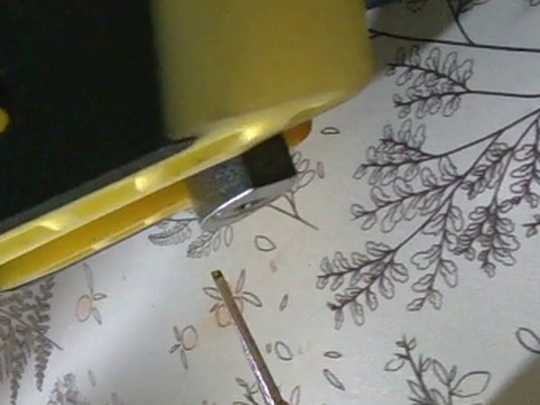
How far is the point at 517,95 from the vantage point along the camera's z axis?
0.10 meters

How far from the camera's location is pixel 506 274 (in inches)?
3.54

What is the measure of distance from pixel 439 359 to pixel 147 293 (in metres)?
0.09

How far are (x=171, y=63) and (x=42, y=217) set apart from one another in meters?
0.02

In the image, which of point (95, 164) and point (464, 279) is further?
point (464, 279)

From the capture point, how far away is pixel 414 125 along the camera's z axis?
11.0 cm

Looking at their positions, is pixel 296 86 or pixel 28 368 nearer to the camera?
pixel 296 86

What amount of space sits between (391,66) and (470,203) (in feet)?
0.11

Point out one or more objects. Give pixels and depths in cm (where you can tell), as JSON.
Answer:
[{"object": "padlock", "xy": [246, 183], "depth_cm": 7.8}, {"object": "key", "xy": [259, 360]}]

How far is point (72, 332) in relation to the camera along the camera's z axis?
182 mm

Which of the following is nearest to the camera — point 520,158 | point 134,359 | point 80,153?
point 80,153

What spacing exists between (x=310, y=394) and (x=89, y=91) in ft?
0.25

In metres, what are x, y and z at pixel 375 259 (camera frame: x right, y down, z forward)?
(0.019, 0.010, 0.108)

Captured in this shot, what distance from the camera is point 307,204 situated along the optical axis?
0.12 m

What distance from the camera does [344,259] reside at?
4.48 inches

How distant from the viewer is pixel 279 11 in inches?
2.53

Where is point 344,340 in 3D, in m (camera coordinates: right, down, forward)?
(0.014, 0.025, 0.109)

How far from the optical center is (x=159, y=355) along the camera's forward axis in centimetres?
14.8
